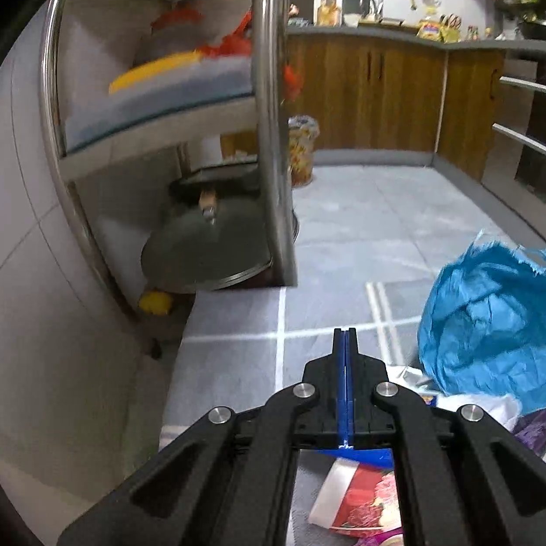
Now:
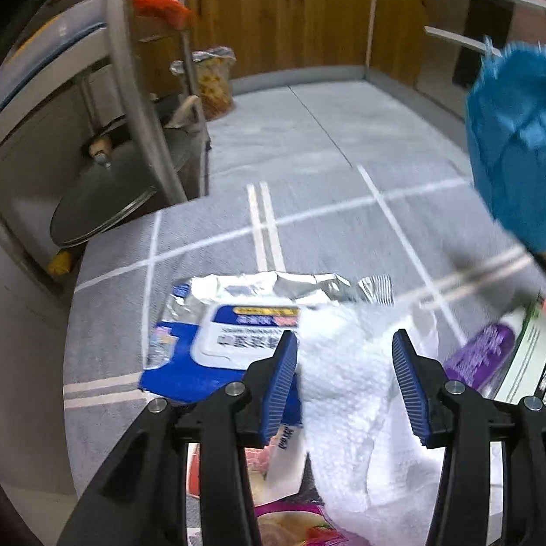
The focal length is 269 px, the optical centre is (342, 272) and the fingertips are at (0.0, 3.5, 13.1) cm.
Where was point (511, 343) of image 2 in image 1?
out of view
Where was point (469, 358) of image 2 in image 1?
[531, 432]
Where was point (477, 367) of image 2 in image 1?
[535, 437]
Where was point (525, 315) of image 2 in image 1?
out of view
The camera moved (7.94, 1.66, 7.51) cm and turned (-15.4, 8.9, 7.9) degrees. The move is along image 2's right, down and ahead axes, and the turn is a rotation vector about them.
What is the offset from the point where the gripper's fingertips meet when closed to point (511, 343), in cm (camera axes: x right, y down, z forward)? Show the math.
In image 1: out of view, so can't triangulate
Depth by eye: about 16.6 cm
Right of the camera: about 12.6 cm
Down from the camera: about 5.3 cm
Offset = (right, down, depth) - fingertips = (12.6, 5.3, 16.6) - (0.0, 3.5, 13.1) = (12.6, 1.8, 3.5) cm
Between the fingers? no
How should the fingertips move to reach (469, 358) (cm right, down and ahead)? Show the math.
In image 1: (531, 432)
Lens distortion: too large to triangulate
Depth by eye: about 15.0 cm
Right of the camera: about 8.1 cm
Down from the camera: about 5.4 cm
Offset = (right, down, depth) - fingertips = (8.1, 5.4, 15.0) - (0.0, 3.5, 13.1) = (8.1, 1.9, 1.9) cm
Between the fingers? no
